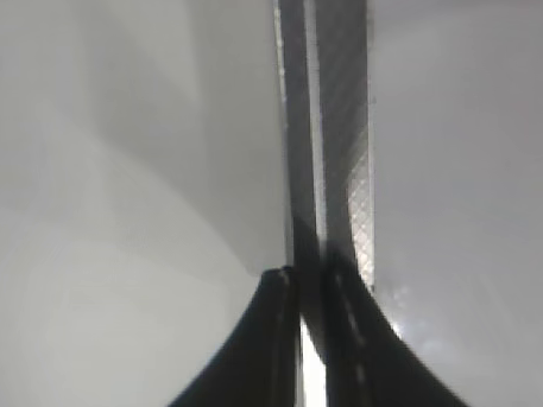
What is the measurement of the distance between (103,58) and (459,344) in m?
0.096

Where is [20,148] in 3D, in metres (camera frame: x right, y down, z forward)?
(-0.047, -0.011, 0.113)

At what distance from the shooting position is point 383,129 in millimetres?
110

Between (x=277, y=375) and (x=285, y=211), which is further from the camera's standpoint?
(x=285, y=211)

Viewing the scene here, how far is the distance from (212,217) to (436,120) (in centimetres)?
4.8

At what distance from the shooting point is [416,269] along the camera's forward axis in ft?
0.405

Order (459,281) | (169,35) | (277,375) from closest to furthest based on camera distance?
(277,375) → (169,35) → (459,281)

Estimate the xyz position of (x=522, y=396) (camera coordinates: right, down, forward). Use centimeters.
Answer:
(5.9, 4.5, 13.9)

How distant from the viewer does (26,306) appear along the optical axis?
5.10 inches

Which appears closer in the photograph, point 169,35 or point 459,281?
point 169,35

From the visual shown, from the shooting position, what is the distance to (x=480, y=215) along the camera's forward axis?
0.118 m

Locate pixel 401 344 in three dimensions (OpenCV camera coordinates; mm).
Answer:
(20, 21, 89)

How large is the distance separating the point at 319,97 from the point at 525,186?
1.78 inches

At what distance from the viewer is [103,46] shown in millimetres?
105

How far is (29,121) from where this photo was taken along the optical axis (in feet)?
0.364

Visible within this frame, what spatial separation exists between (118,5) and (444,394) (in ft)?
0.264

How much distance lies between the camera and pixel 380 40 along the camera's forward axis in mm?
102

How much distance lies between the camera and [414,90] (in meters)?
0.107

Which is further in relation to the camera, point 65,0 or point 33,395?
point 33,395

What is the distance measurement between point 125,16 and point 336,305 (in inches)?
2.45

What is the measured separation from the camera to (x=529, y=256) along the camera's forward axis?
0.401 ft

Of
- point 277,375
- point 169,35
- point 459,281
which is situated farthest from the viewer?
point 459,281

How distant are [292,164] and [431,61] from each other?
0.033 m
